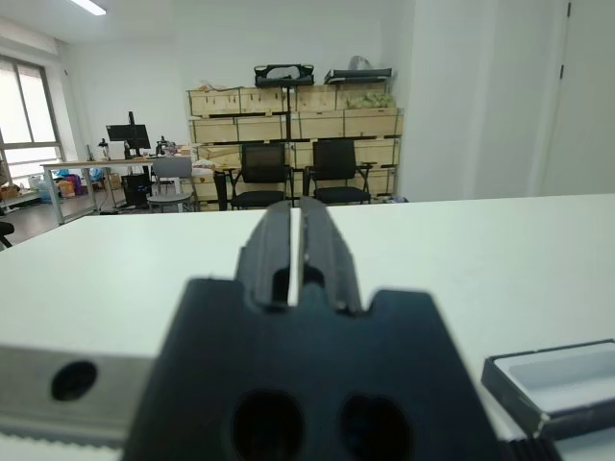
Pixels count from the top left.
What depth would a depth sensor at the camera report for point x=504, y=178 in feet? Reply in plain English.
I'd estimate 8.0 ft.
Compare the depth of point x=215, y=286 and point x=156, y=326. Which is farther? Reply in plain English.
Point x=156, y=326 is farther.
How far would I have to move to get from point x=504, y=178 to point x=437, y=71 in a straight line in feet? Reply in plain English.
The distance is about 3.5 ft.
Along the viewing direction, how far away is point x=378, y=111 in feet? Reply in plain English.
8.9 ft from the camera.
